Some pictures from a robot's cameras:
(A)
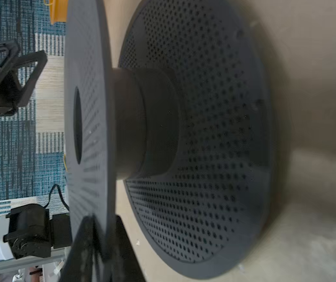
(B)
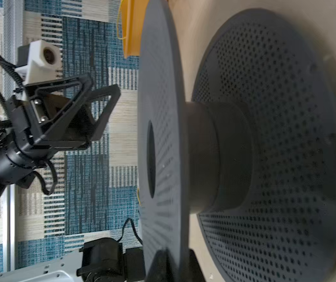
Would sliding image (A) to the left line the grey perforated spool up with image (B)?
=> no
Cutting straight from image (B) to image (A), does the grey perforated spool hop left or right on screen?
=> left
